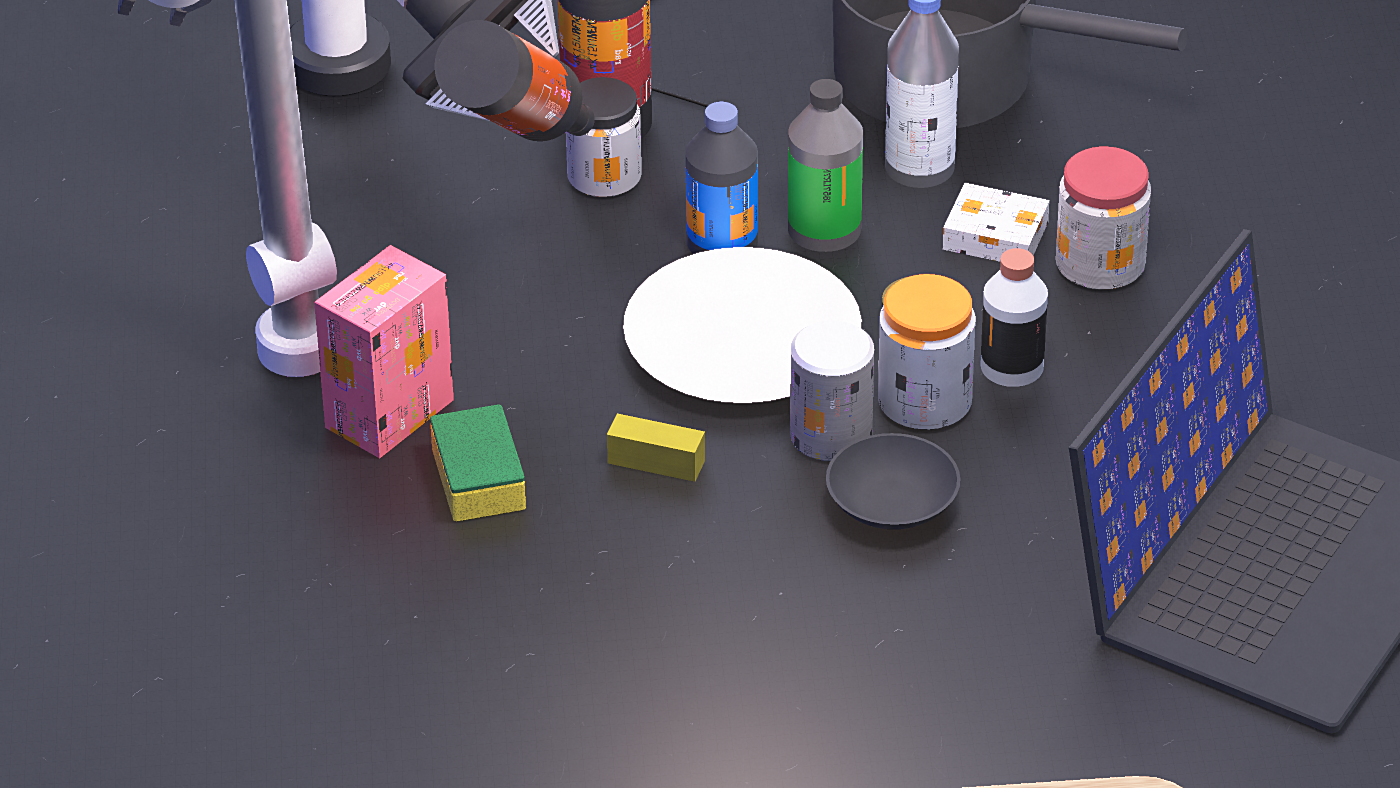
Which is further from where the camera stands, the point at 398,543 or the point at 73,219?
the point at 73,219

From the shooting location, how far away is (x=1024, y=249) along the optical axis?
4198 millimetres

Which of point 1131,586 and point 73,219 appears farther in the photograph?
point 73,219

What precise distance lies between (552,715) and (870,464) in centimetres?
40.6

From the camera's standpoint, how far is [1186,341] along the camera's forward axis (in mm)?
3852

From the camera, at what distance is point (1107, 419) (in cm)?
375.1

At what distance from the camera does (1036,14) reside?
14.164ft

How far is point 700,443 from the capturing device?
156.93 inches

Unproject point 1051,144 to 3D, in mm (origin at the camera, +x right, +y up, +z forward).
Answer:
(341, 242, 4351)

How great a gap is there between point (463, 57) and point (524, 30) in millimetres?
671

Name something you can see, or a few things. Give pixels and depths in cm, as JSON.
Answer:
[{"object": "jar", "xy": [926, 352], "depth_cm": 397.5}, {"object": "laptop", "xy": [1237, 519], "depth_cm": 393.3}]

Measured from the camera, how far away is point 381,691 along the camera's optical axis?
3.803 m

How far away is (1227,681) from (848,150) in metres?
0.674

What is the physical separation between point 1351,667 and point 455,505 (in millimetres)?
792

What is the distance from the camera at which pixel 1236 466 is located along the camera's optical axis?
3986 mm

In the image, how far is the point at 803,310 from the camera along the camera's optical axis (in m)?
4.160

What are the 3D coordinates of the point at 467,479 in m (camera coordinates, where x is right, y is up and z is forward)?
(-0.204, -0.075, 3.941)
